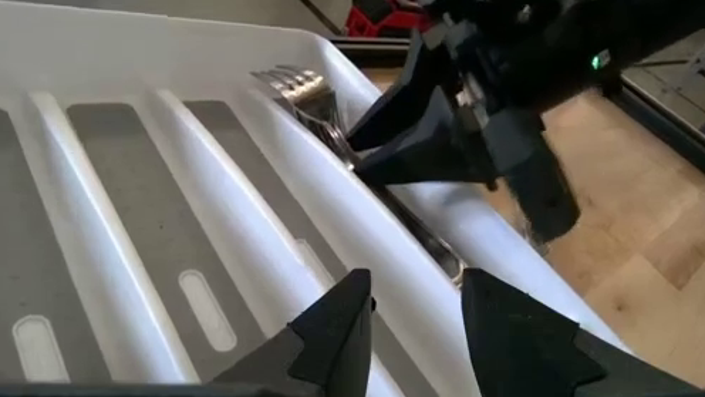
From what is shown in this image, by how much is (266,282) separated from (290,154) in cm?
9.5

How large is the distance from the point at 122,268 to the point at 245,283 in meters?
0.055

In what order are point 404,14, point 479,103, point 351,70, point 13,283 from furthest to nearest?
point 404,14, point 351,70, point 479,103, point 13,283

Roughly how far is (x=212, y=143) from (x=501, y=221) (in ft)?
0.560

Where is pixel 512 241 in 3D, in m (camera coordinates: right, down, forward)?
(0.088, 0.024, 0.250)

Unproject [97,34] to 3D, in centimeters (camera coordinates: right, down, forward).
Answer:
(-13.9, -8.9, 25.9)

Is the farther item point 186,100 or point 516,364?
point 186,100

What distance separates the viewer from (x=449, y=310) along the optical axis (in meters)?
0.224

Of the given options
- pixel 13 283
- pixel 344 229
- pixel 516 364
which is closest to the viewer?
pixel 516 364

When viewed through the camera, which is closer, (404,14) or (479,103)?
(479,103)

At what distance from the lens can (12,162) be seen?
0.226 metres

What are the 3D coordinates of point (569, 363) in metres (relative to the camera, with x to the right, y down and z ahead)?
(0.030, 0.023, 0.061)

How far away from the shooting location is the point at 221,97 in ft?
1.057

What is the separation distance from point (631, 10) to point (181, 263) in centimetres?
23.7

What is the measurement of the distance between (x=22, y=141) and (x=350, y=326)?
0.234 metres

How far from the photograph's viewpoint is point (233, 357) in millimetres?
200

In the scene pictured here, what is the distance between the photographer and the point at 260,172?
0.939 ft

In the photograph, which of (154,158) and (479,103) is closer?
(479,103)

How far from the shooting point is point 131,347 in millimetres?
181

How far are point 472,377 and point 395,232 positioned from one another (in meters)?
0.081

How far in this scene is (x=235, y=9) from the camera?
2.433m

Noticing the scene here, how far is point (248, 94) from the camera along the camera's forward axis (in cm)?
32.6

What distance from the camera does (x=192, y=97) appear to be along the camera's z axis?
0.311m
